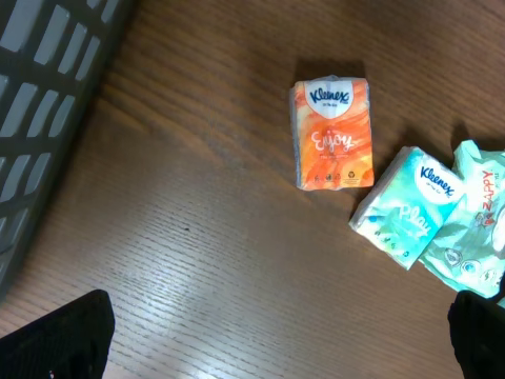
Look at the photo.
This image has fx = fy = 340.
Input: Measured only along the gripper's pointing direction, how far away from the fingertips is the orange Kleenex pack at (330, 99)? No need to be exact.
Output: 6 inches
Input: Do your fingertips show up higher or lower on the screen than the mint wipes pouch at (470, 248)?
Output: Lower
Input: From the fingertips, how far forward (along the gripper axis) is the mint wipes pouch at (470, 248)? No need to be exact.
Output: 5 inches
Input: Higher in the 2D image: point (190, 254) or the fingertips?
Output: Point (190, 254)
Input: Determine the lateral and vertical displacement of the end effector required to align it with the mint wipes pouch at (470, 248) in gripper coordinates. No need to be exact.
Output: Right by 6 inches / down by 3 inches
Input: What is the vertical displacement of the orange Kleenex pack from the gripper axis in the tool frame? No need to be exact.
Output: Up by 1 inch
